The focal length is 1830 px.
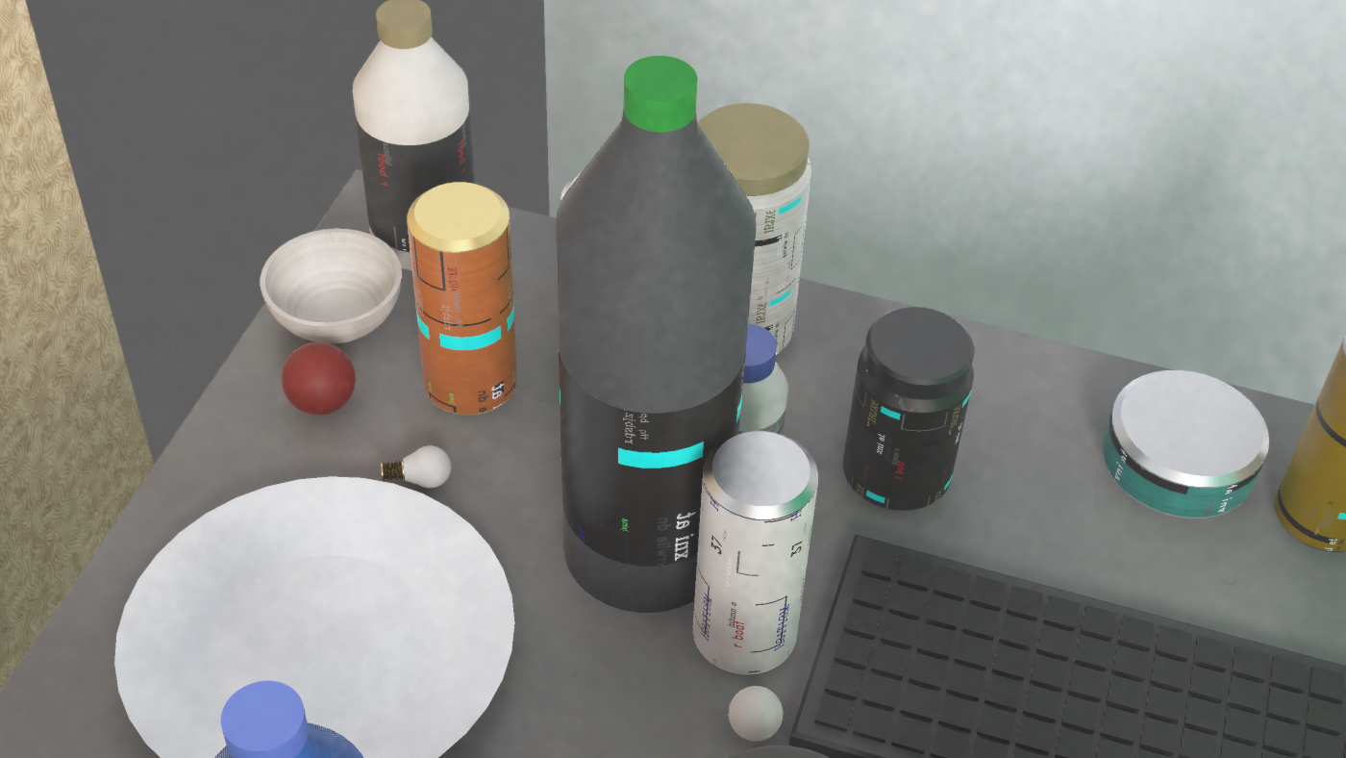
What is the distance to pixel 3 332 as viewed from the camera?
1.248 m

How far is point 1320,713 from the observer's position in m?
0.894

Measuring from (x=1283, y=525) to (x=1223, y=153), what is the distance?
481mm

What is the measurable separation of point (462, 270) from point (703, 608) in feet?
0.703

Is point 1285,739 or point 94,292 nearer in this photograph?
point 1285,739

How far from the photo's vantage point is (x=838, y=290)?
1.109 metres

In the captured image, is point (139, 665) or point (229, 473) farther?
point (229, 473)

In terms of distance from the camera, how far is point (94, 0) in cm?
266.8

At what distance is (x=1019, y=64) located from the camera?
4.565 ft

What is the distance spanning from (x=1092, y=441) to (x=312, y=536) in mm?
435

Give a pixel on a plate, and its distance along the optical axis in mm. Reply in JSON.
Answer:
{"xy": [319, 619], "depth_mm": 930}

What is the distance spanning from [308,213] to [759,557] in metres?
1.640

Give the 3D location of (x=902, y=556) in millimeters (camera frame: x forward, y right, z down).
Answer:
(956, 120, 93)

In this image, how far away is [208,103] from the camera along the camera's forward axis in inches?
99.07

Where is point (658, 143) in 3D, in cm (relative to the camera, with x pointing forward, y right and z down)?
(75.0, -0.6, -9.6)

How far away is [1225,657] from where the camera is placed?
0.915m

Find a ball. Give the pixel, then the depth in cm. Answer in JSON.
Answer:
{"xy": [318, 378], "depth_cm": 100.0}

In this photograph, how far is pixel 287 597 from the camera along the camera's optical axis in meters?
0.938

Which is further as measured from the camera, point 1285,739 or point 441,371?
point 441,371
